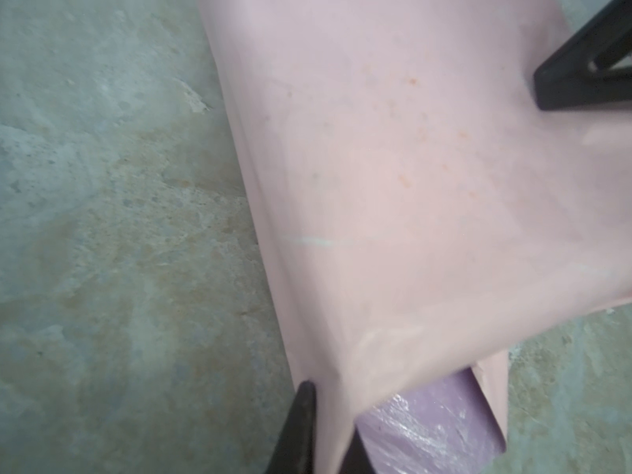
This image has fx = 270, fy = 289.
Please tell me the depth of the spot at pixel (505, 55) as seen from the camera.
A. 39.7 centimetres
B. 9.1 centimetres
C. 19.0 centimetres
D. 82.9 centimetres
B
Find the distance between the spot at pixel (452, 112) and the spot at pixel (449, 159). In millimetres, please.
16 millimetres
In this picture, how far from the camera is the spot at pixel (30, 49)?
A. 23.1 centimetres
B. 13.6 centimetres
B
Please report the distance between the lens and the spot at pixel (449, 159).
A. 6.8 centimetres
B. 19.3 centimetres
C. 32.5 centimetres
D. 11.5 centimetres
A
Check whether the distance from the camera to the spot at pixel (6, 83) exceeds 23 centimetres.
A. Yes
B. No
B
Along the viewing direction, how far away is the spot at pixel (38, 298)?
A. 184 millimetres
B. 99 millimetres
B
